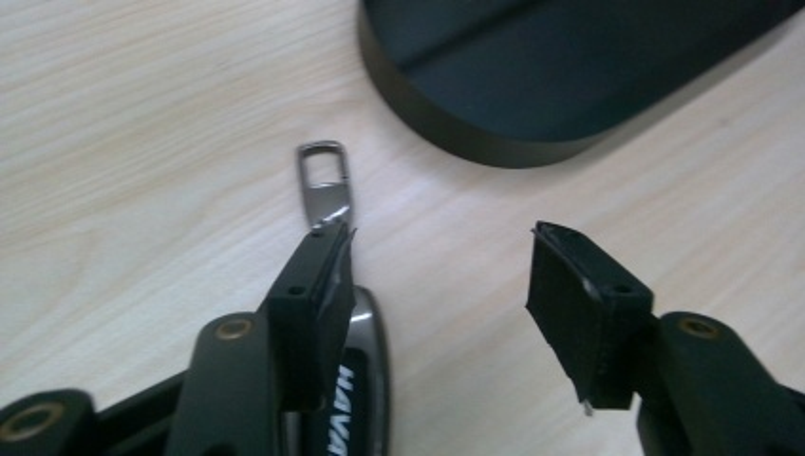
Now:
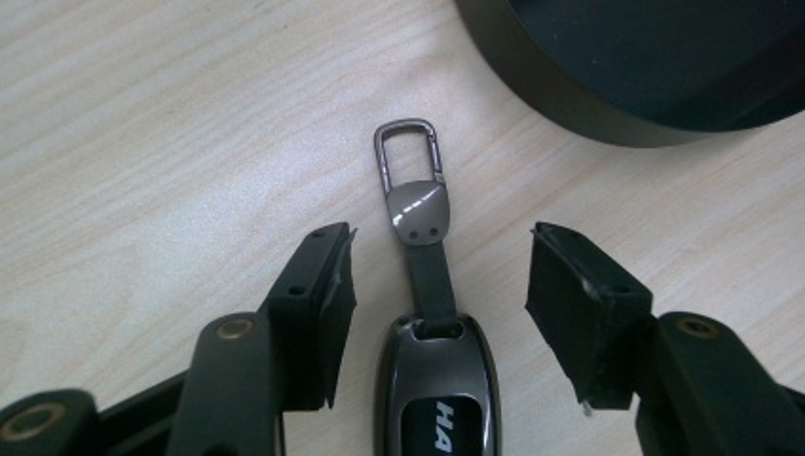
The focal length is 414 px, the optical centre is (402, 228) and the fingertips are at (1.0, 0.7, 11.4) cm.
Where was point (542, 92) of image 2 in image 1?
[433, 127]
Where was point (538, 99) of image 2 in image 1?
[429, 132]
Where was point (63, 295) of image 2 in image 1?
[23, 269]
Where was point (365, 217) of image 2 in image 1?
[285, 215]
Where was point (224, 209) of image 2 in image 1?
[172, 206]
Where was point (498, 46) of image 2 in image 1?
[398, 96]
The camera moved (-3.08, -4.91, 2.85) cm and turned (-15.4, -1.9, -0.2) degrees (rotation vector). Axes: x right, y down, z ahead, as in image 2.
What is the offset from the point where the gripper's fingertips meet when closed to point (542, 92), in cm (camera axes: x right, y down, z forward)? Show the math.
Same point in image 1: (433, 127)
Lens distortion: small
Corrected for the turn = (433, 127) rotated by (15.4, 1.9, 0.2) degrees = (452, -3)
Disparity in y = -3 - 92 = -95 px
Pixels from centre = -3 - 228 = -231 px
Depth = (focal length * move down - pixels from centre * move ahead) / disparity = (414 * (-4.91) - (-231) * 2.85) / (-95) = (-2032.74 - (-658.35)) / (-95) = -1374.39 / (-95) = 14.5 cm
Right of the camera = (x - centre x) * depth / focal length = (542 - 402) * 14.5 / 414 = 4.9 cm
Down from the camera = (y - centre y) * depth / focal length = (92 - 228) * 14.5 / 414 = -4.8 cm
Offset = (right, down, depth) - fingertips = (4.9, -4.8, 14.5) - (1.0, 0.7, 11.4) = (3.9, -5.5, 3.1) cm
Is that point where the fingertips would close? no
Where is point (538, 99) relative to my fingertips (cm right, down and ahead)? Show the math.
Same point in image 1: (429, 132)
Lens distortion: small
Corrected for the turn = (429, 132) rotated by (15.4, 1.9, 0.2) degrees = (447, 3)
Disparity in y = 3 - 99 = -96 px
Pixels from centre = 3 - 228 = -225 px
Depth = (focal length * move down - pixels from centre * move ahead) / disparity = (414 * (-4.91) - (-225) * 2.85) / (-96) = (-2032.74 - (-641.25)) / (-96) = -1391.49 / (-96) = 14.5 cm
Right of the camera = (x - centre x) * depth / focal length = (538 - 402) * 14.5 / 414 = 4.8 cm
Down from the camera = (y - centre y) * depth / focal length = (99 - 228) * 14.5 / 414 = -4.5 cm
Offset = (right, down, depth) - fingertips = (4.8, -4.5, 14.5) - (1.0, 0.7, 11.4) = (3.8, -5.2, 3.1) cm
Is that point where the fingertips would close? no
